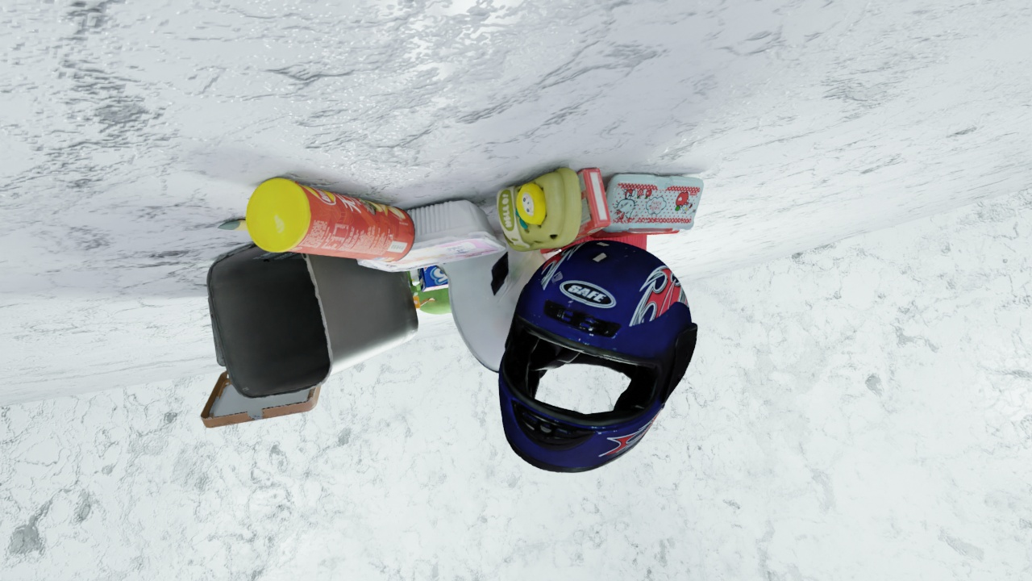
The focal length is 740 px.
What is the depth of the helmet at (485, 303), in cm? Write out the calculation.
Edge pixels: (493, 254), (493, 371)
Real size across the view: about 18.8 cm
Apparent size = 371 - 254 = 117 px
Distance = focal length * real size / apparent size = 740 * 18.8 / 117 = 118.9 cm
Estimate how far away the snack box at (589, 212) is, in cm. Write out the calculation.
Edge pixels: (594, 167), (554, 252)
Real size across the view: about 12.4 cm
Apparent size = sqrt((594 - 554)^2 + (252 - 167)^2) = 94 px
Distance = focal length * real size / apparent size = 740 * 12.4 / 94 = 97.6 cm
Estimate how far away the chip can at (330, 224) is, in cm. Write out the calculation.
Edge pixels: (247, 206), (410, 249)
Real size across the view: about 18.3 cm
Apparent size = sqrt((410 - 247)^2 + (249 - 206)^2) = 169 px
Distance = focal length * real size / apparent size = 740 * 18.3 / 169 = 80.1 cm
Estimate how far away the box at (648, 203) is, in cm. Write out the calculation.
Edge pixels: (606, 195), (701, 198)
Real size across the view: about 13.6 cm
Apparent size = sqrt((701 - 606)^2 + (198 - 195)^2) = 95 px
Distance = focal length * real size / apparent size = 740 * 13.6 / 95 = 105.9 cm
